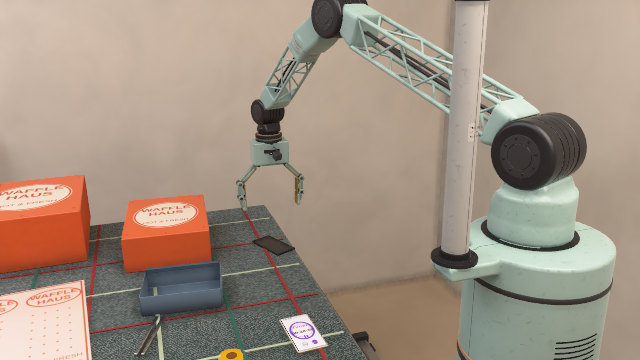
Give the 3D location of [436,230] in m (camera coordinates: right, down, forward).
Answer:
(0.671, 0.291, 3.215)

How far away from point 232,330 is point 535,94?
158.9cm

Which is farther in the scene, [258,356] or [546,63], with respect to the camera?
[546,63]

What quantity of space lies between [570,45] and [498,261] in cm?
135.7

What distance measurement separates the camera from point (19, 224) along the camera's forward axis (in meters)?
1.740

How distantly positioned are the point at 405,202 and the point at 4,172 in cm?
196.5

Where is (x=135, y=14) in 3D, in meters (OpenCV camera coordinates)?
(-0.790, -0.708, 2.391)

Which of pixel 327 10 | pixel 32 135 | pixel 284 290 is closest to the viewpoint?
pixel 327 10

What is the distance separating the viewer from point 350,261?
10.151 feet

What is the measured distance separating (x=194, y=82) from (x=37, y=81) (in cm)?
64.8

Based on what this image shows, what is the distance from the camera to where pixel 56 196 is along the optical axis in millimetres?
1921

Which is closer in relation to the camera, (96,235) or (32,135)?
(96,235)

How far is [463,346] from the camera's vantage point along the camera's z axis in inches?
47.76

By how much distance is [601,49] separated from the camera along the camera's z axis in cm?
195.4

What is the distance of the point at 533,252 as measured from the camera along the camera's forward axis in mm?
1088

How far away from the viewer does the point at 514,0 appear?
2366 mm

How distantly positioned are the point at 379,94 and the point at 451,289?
3.835 ft

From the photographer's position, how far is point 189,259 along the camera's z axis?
179.6cm

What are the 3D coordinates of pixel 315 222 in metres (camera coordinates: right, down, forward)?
(-0.024, 0.225, 2.955)

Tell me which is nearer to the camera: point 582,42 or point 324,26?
point 324,26

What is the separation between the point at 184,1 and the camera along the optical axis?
2437 mm

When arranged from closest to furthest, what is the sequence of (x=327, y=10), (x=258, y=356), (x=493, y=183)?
(x=258, y=356), (x=327, y=10), (x=493, y=183)

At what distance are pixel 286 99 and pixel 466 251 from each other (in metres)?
0.901
